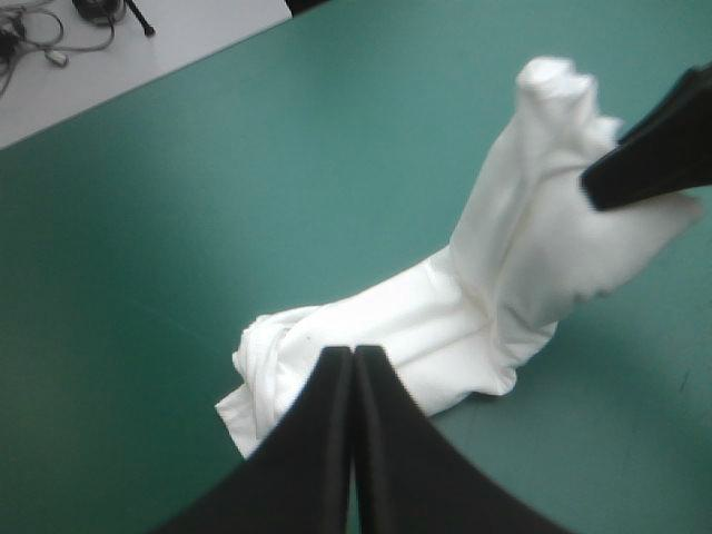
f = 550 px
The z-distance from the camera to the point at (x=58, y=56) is 66.6 inches.
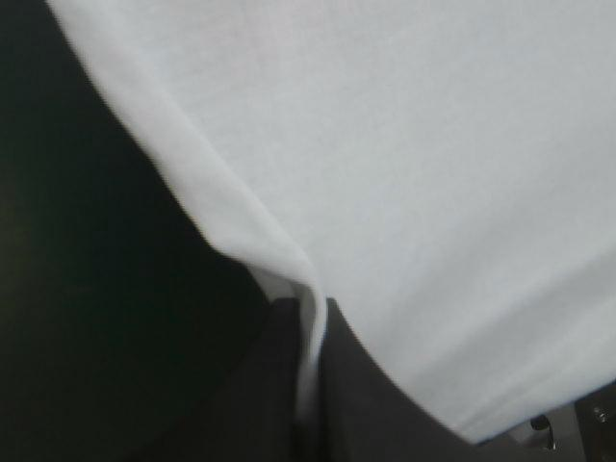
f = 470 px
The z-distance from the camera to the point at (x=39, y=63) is 5.0 inches.
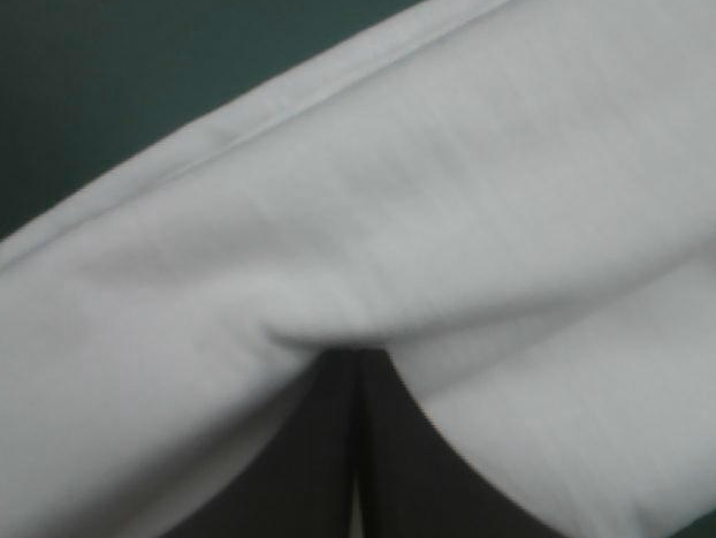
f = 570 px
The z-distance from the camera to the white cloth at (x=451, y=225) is 4.4 inches.
